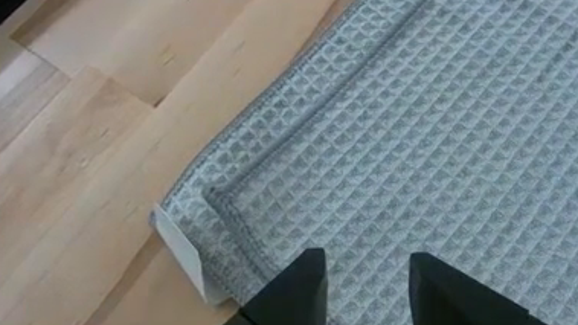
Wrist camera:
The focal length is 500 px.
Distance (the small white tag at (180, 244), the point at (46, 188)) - 6.6 cm
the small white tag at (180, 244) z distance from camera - 19.6 cm
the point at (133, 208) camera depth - 20.8 cm
